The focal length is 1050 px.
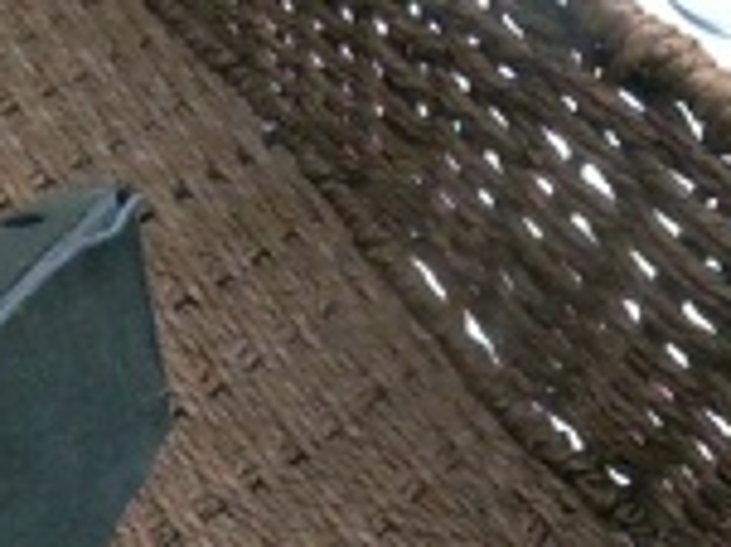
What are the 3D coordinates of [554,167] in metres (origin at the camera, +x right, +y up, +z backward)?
(0.036, 0.020, -0.197)

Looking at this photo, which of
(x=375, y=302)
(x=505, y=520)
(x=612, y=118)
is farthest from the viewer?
(x=375, y=302)

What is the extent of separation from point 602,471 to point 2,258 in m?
0.175

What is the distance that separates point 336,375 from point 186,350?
1.42 inches

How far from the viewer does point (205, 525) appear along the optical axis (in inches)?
9.14

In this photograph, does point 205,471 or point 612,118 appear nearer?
point 612,118

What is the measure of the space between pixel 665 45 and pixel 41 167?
18.1cm

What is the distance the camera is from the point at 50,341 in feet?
0.285

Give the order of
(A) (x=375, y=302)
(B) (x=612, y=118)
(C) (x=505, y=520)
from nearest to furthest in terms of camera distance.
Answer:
(B) (x=612, y=118)
(C) (x=505, y=520)
(A) (x=375, y=302)

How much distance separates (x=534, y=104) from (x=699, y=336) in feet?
0.170

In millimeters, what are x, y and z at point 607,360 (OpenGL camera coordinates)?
(50, -18, -211)

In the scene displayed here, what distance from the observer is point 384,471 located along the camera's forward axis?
241 millimetres

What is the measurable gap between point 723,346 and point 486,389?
8.1 cm

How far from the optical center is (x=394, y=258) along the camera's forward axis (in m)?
0.270

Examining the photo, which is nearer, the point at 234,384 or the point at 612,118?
the point at 612,118

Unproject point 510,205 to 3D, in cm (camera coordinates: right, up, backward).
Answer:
(3.0, 1.4, -21.6)

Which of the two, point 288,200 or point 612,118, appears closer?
point 612,118

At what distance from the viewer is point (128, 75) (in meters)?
0.307

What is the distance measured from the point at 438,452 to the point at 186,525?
0.192ft

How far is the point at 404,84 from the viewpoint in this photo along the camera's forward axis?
0.752 ft

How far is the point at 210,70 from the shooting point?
0.310 m

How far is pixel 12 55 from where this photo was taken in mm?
310

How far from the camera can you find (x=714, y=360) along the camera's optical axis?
7.17 inches
